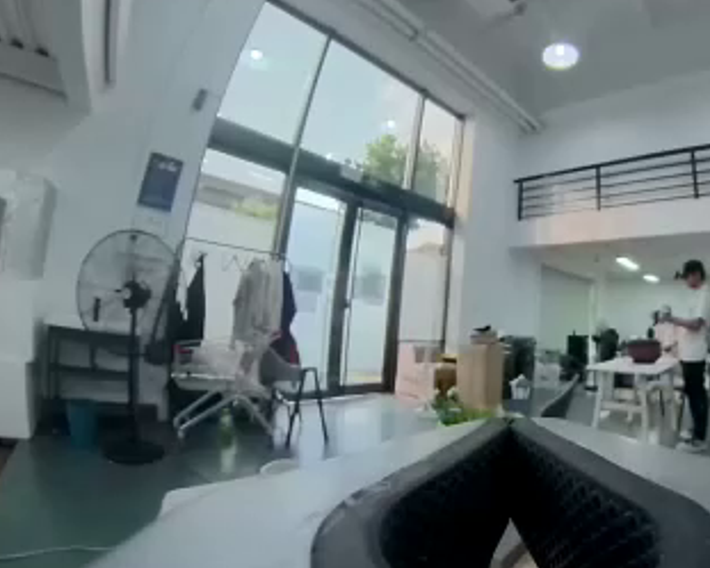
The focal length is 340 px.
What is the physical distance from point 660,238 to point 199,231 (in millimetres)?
5550

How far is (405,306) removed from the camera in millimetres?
4764

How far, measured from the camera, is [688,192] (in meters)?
3.076

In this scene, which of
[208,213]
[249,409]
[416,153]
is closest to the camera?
[249,409]

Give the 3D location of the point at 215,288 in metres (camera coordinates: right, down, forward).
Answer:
(-1.313, 0.052, 3.467)

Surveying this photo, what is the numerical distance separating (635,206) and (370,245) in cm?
378.4

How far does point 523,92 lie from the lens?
5.304 metres

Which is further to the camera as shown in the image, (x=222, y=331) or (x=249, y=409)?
(x=222, y=331)

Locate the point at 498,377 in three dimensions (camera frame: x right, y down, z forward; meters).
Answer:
(1.634, 1.163, 3.842)

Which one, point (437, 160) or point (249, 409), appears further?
point (437, 160)

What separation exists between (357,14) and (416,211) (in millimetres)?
2747

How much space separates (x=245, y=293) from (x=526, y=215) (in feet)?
14.977

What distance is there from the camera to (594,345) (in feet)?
19.534

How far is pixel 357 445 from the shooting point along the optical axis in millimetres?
2876

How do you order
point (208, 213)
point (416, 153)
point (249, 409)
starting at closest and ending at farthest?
point (249, 409), point (208, 213), point (416, 153)

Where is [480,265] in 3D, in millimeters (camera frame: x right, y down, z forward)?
(1898, -271, 5112)

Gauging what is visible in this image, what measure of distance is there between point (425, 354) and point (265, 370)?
183.1 cm

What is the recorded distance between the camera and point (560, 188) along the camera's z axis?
15.975 feet

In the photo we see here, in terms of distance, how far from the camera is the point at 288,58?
12.500 ft

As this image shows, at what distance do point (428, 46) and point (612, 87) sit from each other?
3.285 meters

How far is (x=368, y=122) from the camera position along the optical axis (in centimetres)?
444.0

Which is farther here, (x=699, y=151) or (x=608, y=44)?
(x=608, y=44)

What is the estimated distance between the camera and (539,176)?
5.163 meters
